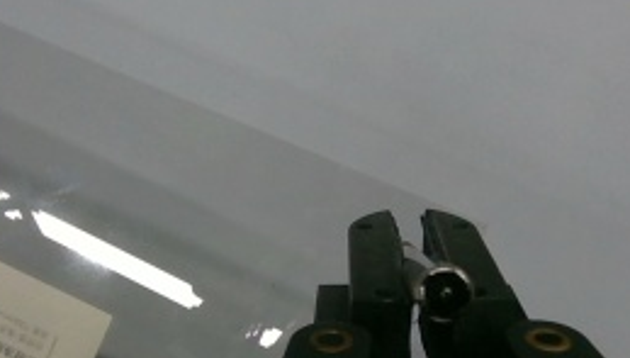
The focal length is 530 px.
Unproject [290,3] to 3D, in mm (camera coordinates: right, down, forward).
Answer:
(-11, -81, 255)

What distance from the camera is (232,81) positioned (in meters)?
0.24

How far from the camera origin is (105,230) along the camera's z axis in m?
0.21

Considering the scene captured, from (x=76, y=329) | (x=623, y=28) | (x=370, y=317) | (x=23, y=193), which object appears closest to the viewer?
(x=370, y=317)

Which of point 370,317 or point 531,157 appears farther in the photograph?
point 531,157

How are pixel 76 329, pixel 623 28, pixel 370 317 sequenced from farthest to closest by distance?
pixel 623 28
pixel 76 329
pixel 370 317

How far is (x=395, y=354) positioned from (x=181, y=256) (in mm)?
141

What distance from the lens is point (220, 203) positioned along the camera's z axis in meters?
0.21

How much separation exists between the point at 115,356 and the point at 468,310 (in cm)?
15.2

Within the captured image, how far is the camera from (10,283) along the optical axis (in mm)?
197

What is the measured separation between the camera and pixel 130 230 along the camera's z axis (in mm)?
207

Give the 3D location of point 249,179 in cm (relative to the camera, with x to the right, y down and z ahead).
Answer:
(-2.6, 0.0, 21.8)

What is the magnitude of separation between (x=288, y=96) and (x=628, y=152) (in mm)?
157

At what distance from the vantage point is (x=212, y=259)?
20.4 centimetres

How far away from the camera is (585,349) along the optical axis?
0.07 meters

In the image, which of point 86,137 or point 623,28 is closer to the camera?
point 86,137

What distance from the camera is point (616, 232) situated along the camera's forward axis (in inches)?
8.48

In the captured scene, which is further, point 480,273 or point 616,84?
point 616,84

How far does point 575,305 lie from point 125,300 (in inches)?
6.87

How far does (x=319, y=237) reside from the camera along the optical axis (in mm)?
209

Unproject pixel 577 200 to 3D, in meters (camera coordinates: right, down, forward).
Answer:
(0.114, 0.009, 0.220)

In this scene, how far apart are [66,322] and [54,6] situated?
0.14 m

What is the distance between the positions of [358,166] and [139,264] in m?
0.09
